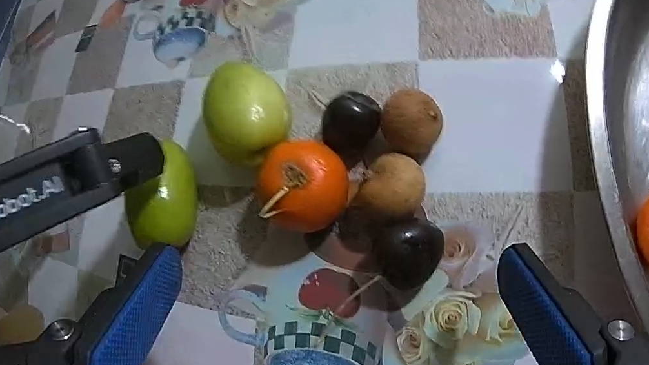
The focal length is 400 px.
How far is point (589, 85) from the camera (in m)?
0.12
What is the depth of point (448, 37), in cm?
18.1
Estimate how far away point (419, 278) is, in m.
0.14
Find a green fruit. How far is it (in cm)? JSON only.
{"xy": [247, 115], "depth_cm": 16.0}
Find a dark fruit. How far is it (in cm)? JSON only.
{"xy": [351, 118], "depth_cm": 15.9}
